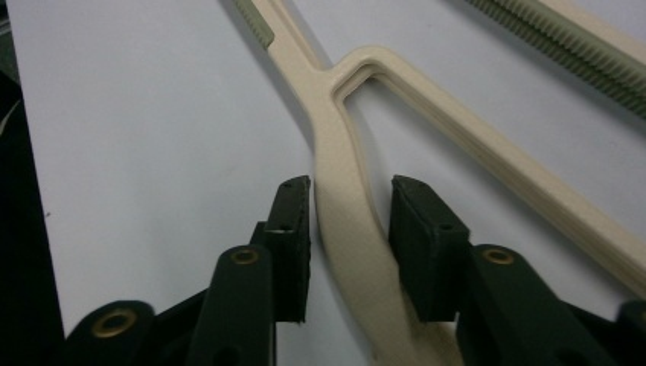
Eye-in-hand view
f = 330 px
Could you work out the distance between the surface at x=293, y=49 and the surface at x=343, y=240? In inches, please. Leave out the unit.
3.0
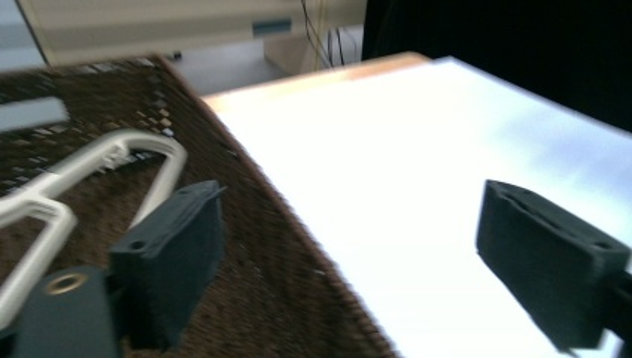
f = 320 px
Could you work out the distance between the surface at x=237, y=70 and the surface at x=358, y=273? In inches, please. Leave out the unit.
77.2
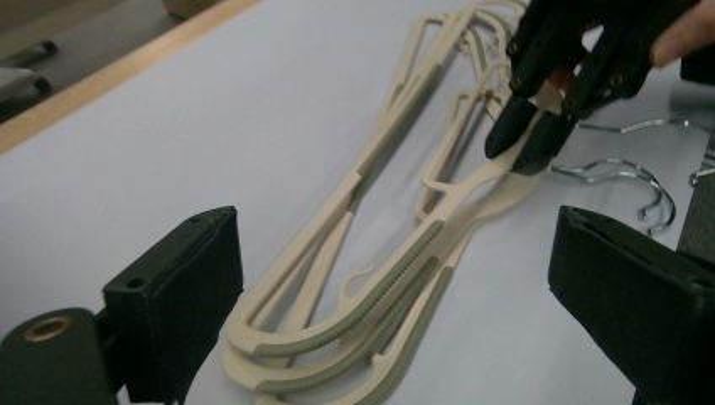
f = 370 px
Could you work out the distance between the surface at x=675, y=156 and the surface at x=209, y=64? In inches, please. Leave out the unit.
17.0
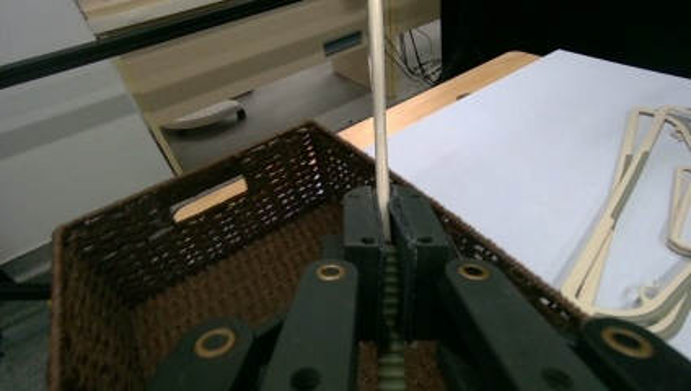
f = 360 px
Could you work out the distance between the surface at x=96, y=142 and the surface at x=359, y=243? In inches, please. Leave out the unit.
56.9
